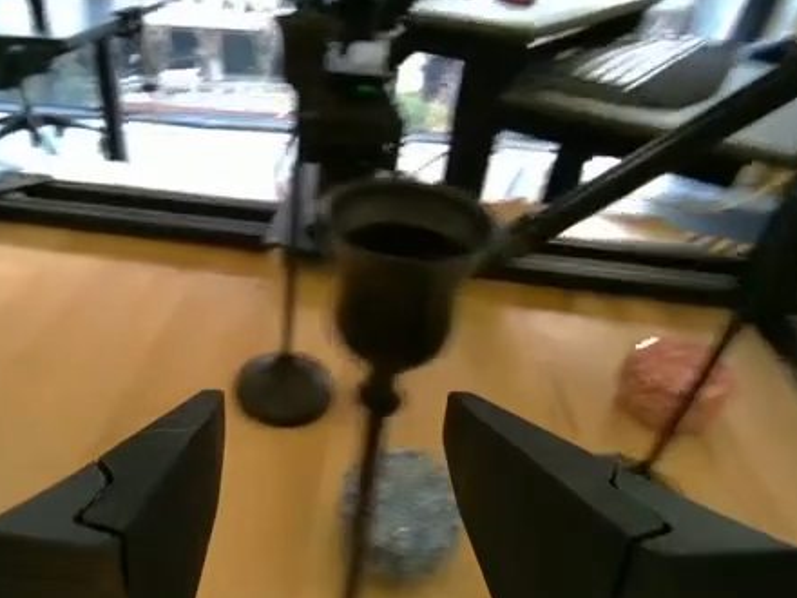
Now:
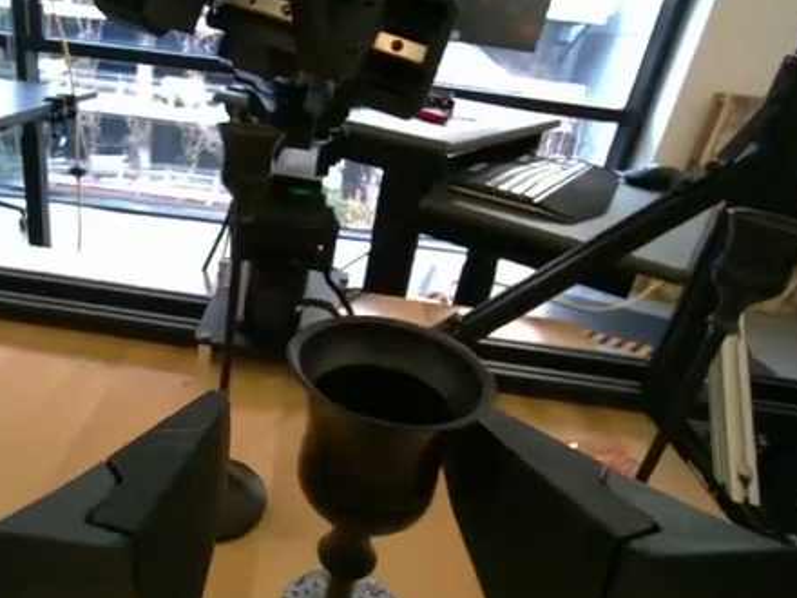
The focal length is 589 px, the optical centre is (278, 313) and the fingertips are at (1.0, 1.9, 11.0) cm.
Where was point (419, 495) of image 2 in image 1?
[437, 333]
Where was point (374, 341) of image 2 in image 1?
[399, 203]
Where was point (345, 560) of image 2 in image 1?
[377, 397]
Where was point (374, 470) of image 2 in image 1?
[396, 304]
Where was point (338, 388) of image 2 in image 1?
[365, 244]
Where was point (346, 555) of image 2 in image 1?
[378, 392]
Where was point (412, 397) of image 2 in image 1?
[431, 246]
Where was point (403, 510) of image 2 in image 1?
[421, 347]
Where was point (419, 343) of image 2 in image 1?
[436, 201]
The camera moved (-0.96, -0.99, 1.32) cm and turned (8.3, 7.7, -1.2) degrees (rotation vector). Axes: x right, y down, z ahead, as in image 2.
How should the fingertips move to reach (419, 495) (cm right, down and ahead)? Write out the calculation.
Match in image 1: (437, 333)
Lens distortion: small
With the camera's turn undone = (437, 333) rotated by (-8.3, -7.7, 1.2) degrees = (355, 420)
Parallax in y = 420 - 495 = -75 px
Pixels from centre = 420 - 313 = 107 px
Depth = (focal length * move down - pixels from centre * move ahead) / parallax = (589 * (-0.99) - 107 * 1.32) / (-75) = (-583.11 - 141.24) / (-75) = -724.35 / (-75) = 9.7 cm
Right of the camera = (x - centre x) * depth / focal length = (419 - 278) * 9.7 / 589 = 2.3 cm
Down from the camera = (y - centre y) * depth / focal length = (495 - 313) * 9.7 / 589 = 3.0 cm
From the fingertips = (right, down, depth) - fingertips = (2.3, 3.0, 9.7) - (1.0, 1.9, 11.0) = (1.3, 1.1, -1.3) cm
If I closed now, would that point be between the fingertips? yes
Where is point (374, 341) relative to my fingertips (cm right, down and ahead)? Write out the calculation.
Match in image 1: (399, 203)
Lens distortion: small
With the camera's turn undone = (399, 203) rotated by (-8.3, -7.7, 1.2) degrees = (318, 293)
Parallax in x = 318 - 374 = -56 px
Pixels from centre = 318 - 278 = 40 px
Depth = (focal length * move right - pixels from centre * move ahead) / parallax = (589 * (-0.96) - 40 * 1.32) / (-56) = (-565.44 - 52.8) / (-56) = -618.24 / (-56) = 11.0 cm
Right of the camera = (x - centre x) * depth / focal length = (374 - 278) * 11.0 / 589 = 1.8 cm
Down from the camera = (y - centre y) * depth / focal length = (341 - 313) * 11.0 / 589 = 0.5 cm
From the fingertips = (right, down, depth) - fingertips = (1.8, 0.5, 11.0) - (1.0, 1.9, 11.0) = (0.8, -1.4, 0.0) cm
If I closed now, would that point be between the fingertips? maybe
